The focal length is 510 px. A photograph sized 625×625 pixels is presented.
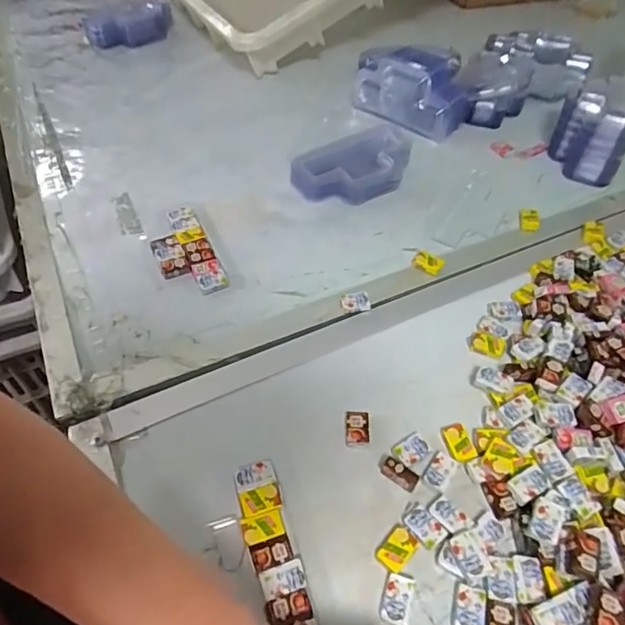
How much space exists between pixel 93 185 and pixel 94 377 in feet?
0.885

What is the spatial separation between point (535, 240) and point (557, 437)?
0.767 ft

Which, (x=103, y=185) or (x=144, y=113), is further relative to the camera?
(x=144, y=113)

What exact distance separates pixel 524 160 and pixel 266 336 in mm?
405

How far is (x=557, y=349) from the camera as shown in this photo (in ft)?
1.327

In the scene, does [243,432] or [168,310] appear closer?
[243,432]

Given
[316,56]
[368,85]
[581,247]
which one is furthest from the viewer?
[316,56]

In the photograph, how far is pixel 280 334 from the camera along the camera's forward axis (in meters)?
0.439

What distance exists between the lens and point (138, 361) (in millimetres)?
421

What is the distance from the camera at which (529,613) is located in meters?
0.304

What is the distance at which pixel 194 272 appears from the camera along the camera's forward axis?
477 mm

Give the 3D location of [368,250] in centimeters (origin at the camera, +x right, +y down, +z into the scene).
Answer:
(5.5, -6.1, 50.7)

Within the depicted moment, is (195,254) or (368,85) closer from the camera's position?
(195,254)

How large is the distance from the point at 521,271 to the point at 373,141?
0.217 m

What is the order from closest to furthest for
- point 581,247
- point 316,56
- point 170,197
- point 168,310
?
point 168,310
point 581,247
point 170,197
point 316,56

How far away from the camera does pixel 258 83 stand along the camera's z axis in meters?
0.738

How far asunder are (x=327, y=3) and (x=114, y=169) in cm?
36.3

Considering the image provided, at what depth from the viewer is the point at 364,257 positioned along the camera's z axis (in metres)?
0.502

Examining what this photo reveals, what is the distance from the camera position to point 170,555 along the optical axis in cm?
25.3

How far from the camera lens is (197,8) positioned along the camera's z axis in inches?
29.53

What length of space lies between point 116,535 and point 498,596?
0.733 ft

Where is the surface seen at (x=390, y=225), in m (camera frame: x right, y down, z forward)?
(0.081, -0.090, 0.532)

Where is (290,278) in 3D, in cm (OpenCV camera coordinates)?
(-2.1, -3.2, 48.3)
